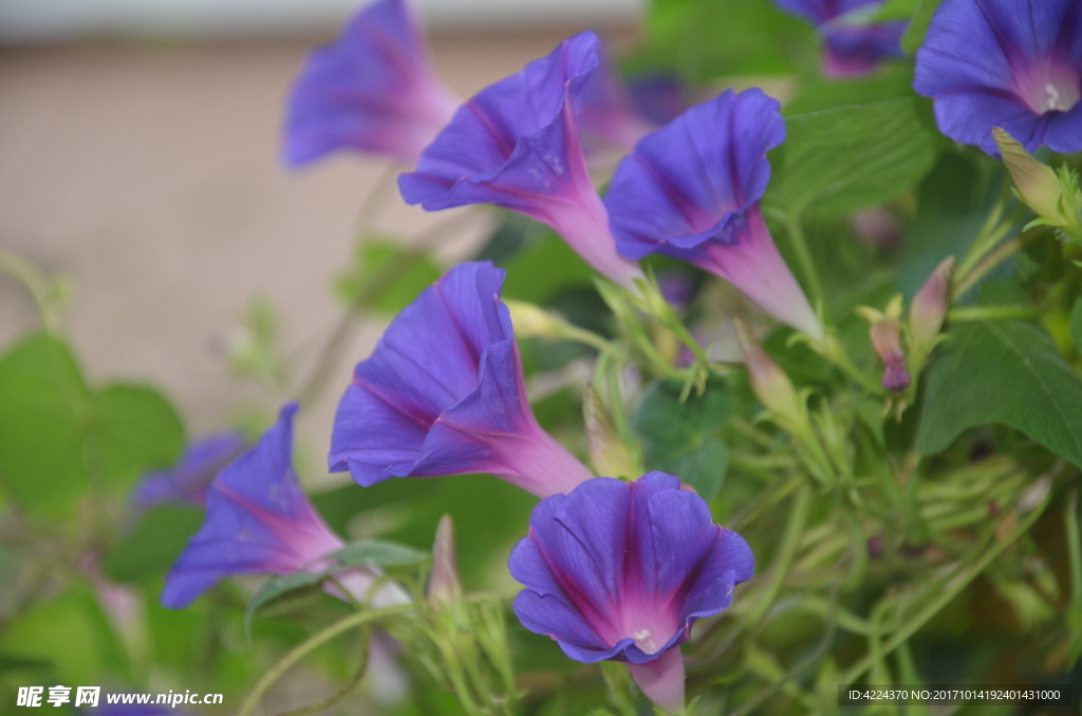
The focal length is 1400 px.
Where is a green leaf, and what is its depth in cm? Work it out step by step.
Pixel: (342, 563)
Endpoints: (244, 610), (417, 549)
Size in the image = √((417 - 244)² + (610 - 549)²) = 183 px
True size ≈ 4.3 cm
Depth = focal length · true size / size in the image = 1400 · 4.3 / 183 = 32.9 cm
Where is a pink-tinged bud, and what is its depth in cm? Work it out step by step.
Pixel: (768, 377)
Endpoints: (732, 319), (798, 422)
Size in the image = √((798 - 732)² + (422 - 319)²) = 122 px
True size ≈ 2.8 cm
Depth = focal length · true size / size in the image = 1400 · 2.8 / 122 = 32.1 cm
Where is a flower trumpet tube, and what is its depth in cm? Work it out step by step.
Pixel: (448, 396)
Endpoints: (388, 328), (543, 495)
Size in the image = √((543 - 388)² + (495 - 328)²) = 228 px
True size ≈ 5.0 cm
Depth = focal length · true size / size in the image = 1400 · 5.0 / 228 = 30.7 cm
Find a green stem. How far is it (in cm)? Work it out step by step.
Pixel: (945, 596)
Endpoints: (839, 682), (1050, 496)
Size in the image = √((1050 - 839)² + (682 - 496)²) = 281 px
True size ≈ 6.8 cm
Depth = focal length · true size / size in the image = 1400 · 6.8 / 281 = 33.9 cm
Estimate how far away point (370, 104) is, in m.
0.447
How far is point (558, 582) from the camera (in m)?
0.291
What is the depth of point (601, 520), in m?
0.288
